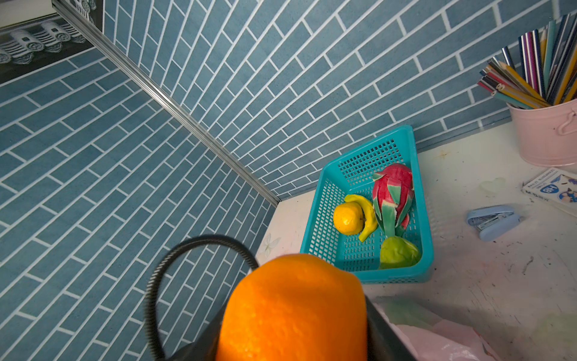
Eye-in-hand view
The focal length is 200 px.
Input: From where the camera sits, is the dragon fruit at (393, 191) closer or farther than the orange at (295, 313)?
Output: farther
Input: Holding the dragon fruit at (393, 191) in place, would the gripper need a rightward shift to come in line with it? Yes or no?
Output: Yes.
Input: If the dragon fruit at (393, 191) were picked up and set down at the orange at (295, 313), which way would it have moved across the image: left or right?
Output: left
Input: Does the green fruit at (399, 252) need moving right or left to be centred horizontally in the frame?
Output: left
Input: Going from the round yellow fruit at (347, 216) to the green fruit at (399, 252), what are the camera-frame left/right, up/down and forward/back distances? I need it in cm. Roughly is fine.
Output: right by 5, down by 4, back by 14
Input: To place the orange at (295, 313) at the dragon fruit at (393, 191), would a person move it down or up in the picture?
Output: up
